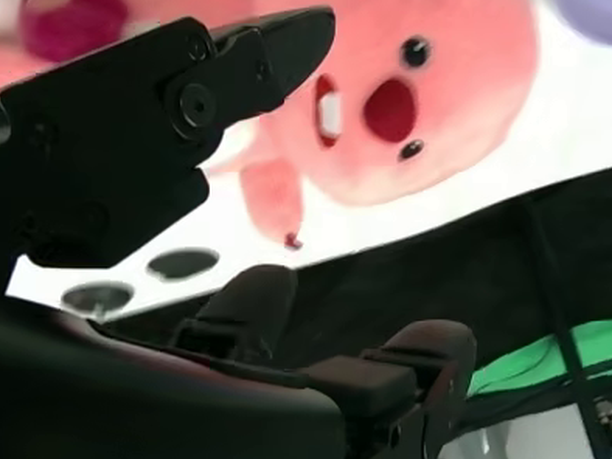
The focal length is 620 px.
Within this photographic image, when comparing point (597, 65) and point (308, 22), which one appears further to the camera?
point (597, 65)

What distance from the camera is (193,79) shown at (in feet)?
0.309

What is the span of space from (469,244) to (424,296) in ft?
0.337

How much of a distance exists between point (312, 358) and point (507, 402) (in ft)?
1.330

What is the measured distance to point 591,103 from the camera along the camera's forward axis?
1.311 feet

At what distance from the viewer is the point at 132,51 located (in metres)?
0.088

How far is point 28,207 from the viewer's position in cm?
7.9

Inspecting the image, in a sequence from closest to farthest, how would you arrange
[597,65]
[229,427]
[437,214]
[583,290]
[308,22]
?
[229,427], [308,22], [597,65], [437,214], [583,290]

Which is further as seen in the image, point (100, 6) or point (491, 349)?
point (491, 349)

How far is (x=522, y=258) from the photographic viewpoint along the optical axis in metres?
0.852

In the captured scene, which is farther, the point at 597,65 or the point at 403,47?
the point at 597,65

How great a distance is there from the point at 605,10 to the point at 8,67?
11.07 inches

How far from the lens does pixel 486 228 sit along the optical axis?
872mm

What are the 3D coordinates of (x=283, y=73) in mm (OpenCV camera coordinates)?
(-4, -28, 110)

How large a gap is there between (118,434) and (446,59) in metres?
0.186

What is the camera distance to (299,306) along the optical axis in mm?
860

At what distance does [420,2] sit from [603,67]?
0.214m

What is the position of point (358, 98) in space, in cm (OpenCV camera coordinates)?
(1.9, -4.6, 21.8)

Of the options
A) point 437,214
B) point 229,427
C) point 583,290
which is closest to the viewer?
point 229,427

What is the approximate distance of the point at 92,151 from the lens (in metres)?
0.084

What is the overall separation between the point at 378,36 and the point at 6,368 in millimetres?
177

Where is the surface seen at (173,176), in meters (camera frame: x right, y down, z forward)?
(-0.020, -0.008, 0.094)

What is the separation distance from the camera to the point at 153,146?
0.091 meters
